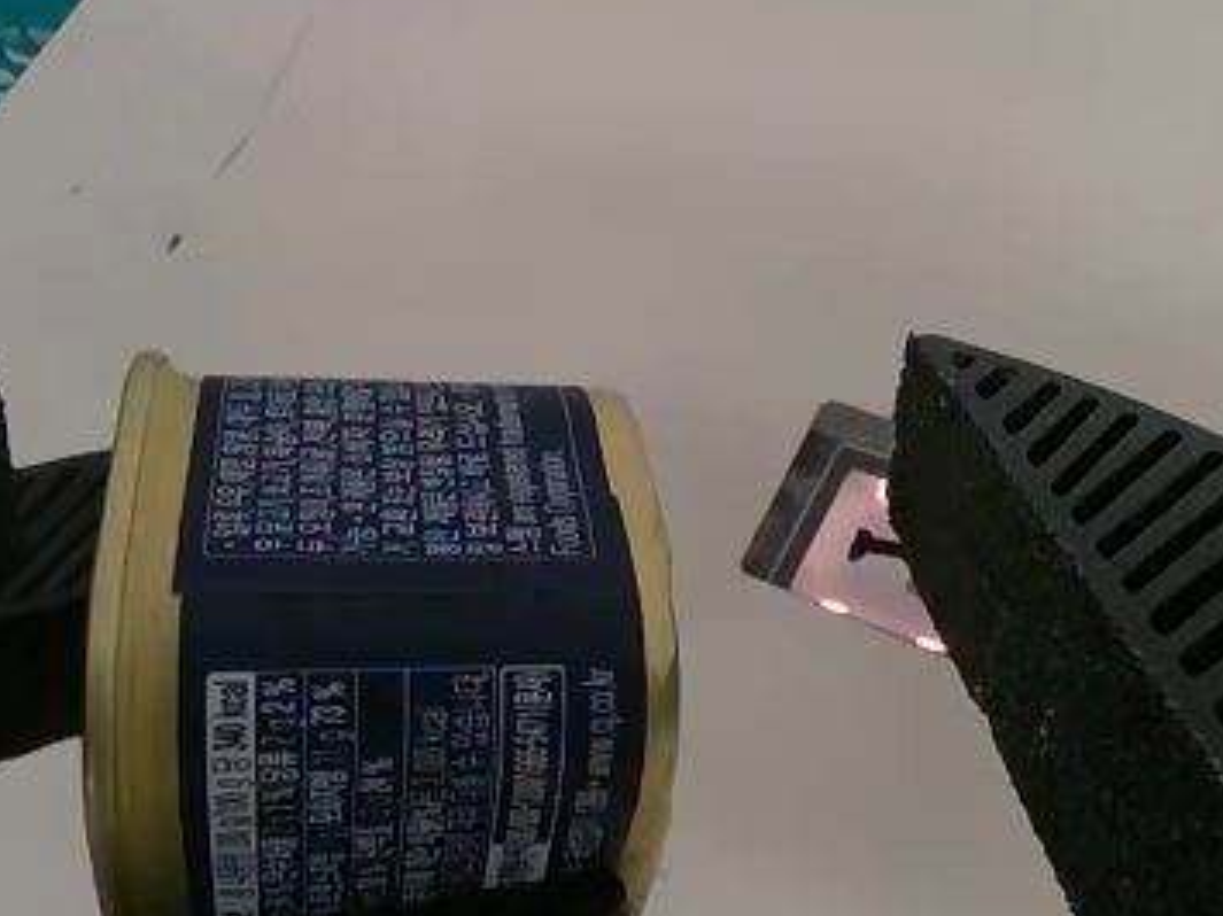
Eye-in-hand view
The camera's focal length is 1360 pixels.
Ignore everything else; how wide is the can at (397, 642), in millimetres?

52

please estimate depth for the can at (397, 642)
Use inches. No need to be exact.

5

